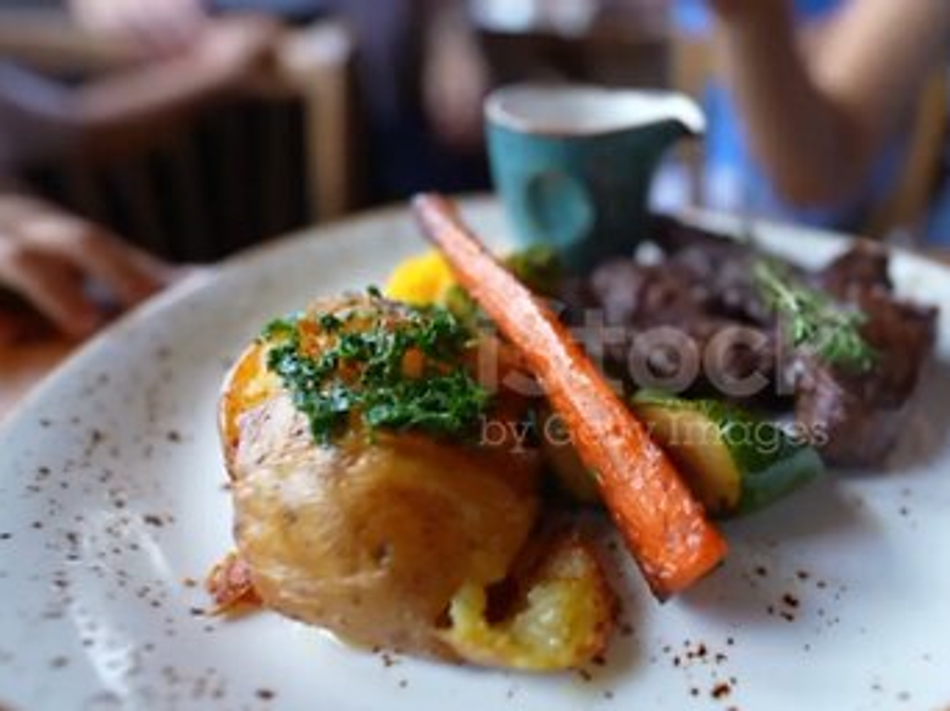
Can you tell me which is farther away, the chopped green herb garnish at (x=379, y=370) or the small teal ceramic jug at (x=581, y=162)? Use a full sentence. Checking the chopped green herb garnish at (x=379, y=370) against the small teal ceramic jug at (x=581, y=162), the farther from the camera turns out to be the small teal ceramic jug.
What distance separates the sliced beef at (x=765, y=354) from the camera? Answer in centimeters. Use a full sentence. Along the camera's viewing axis, the sliced beef at (x=765, y=354) is 47.0 centimeters out.
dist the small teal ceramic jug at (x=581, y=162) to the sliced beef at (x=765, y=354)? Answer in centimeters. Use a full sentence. A straight line from the small teal ceramic jug at (x=581, y=162) to the sliced beef at (x=765, y=354) would be 9.4 centimeters long.
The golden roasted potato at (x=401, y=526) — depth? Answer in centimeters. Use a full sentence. From the viewpoint of this photo, the golden roasted potato at (x=401, y=526) is 37.1 centimeters away.
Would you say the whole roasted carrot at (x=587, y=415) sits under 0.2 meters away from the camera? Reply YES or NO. NO
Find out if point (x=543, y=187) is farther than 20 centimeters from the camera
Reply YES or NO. YES
